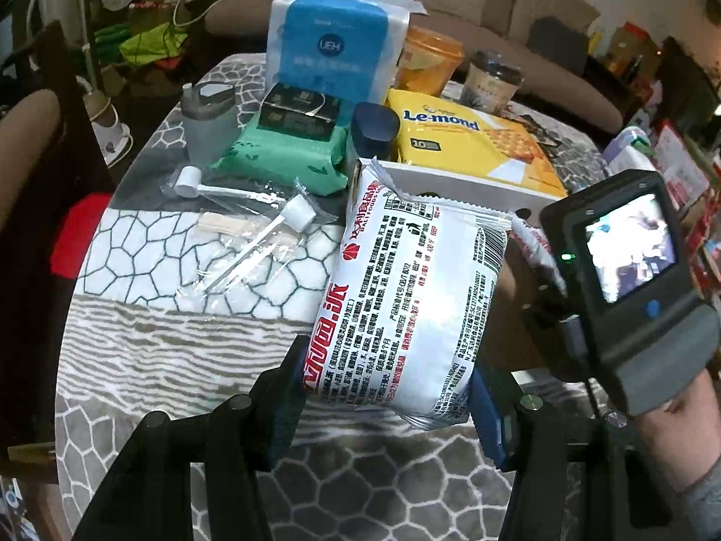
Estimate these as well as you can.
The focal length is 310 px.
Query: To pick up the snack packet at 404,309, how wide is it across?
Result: approx. 54 mm
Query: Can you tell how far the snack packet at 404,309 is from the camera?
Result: approx. 95 mm
